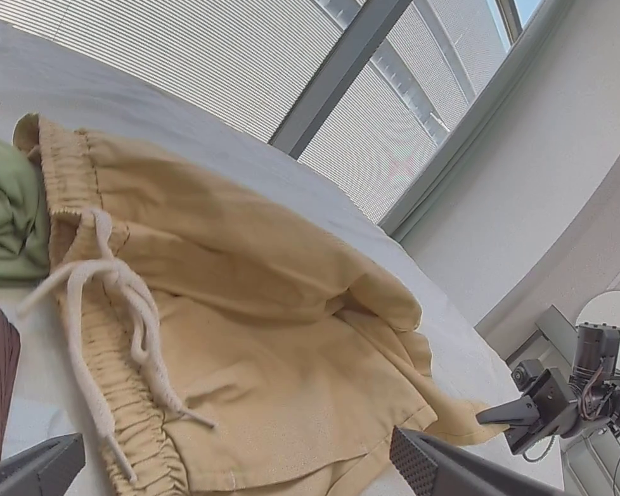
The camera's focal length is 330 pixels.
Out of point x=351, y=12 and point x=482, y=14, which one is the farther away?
point x=482, y=14
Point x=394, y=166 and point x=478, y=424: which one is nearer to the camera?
point x=478, y=424
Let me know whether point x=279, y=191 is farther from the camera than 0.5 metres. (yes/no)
Yes.
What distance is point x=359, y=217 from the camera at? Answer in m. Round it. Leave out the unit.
1.3
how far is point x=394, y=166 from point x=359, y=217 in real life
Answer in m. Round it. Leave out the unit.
0.9
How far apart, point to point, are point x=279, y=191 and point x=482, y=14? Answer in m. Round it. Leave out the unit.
1.9
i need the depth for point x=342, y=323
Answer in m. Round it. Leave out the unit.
0.3
